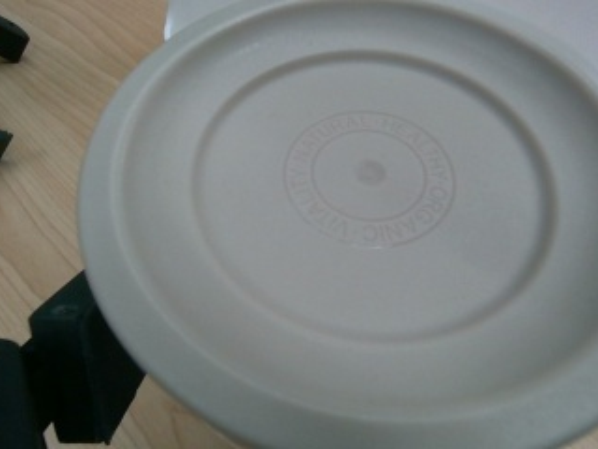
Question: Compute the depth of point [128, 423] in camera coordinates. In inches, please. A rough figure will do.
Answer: Roughly 6 inches.

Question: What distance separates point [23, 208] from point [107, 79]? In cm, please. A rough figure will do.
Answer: Roughly 11 centimetres in a straight line.

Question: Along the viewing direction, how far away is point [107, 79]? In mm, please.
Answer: The camera is 272 millimetres from point [107, 79].

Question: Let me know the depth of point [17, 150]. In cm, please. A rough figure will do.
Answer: 24 centimetres.

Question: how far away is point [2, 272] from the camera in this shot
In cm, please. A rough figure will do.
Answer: Roughly 19 centimetres.

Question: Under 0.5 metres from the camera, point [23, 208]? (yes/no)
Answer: Yes

